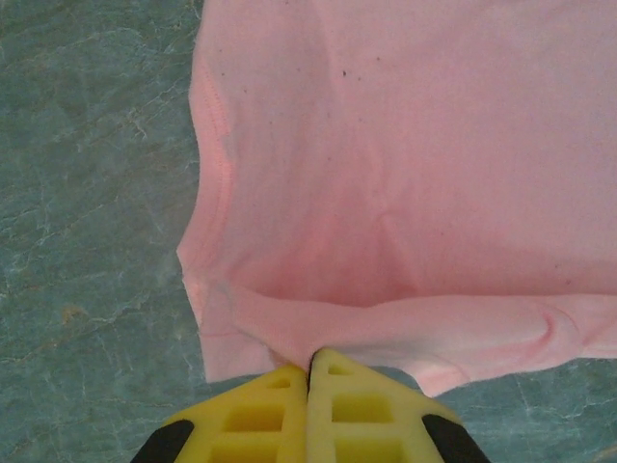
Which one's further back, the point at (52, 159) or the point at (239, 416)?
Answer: The point at (52, 159).
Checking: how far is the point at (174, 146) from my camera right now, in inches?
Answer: ~10.2 inches.
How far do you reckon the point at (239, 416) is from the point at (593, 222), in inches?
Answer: ~10.2 inches.
